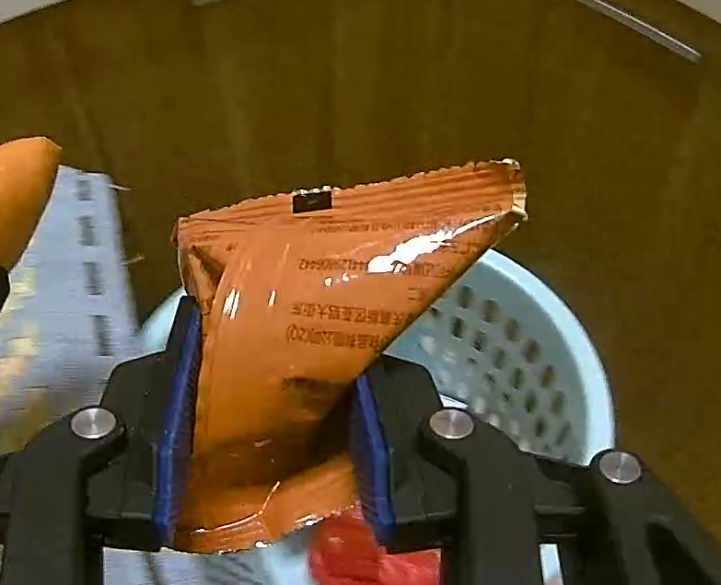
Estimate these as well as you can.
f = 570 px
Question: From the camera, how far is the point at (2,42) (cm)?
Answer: 39.8 cm.

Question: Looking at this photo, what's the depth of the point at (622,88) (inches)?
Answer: 18.9 in.

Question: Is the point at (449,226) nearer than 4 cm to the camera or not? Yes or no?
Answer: No.

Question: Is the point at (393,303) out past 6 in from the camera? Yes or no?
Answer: No.

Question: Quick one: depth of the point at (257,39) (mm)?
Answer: 542 mm.

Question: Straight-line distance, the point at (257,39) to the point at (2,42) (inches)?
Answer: 10.4 in.

